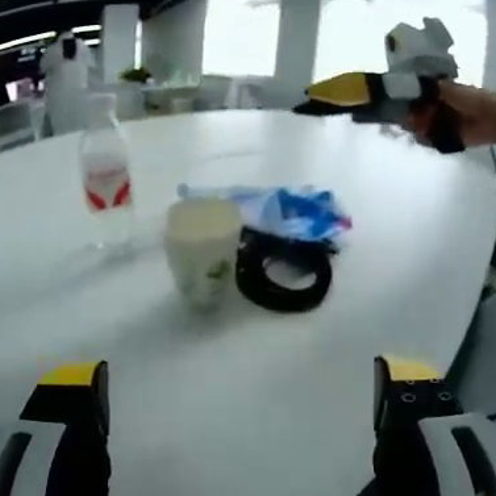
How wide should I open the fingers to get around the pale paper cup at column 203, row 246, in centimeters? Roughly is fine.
Roughly 5 cm.
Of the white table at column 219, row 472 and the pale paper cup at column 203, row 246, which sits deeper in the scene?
The pale paper cup.
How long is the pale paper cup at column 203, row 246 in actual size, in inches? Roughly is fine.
Roughly 4 in.
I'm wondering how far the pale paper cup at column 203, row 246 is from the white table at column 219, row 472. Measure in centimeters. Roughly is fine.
Roughly 16 cm.
